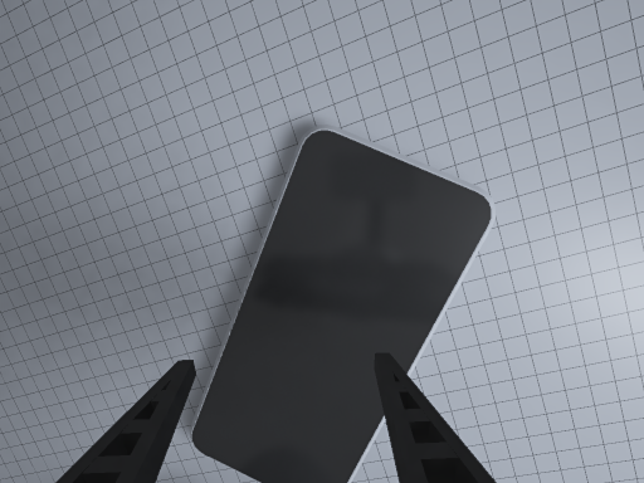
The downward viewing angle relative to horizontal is 76°.
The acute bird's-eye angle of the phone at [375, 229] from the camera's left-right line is 67°.
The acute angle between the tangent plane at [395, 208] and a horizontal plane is 0°.
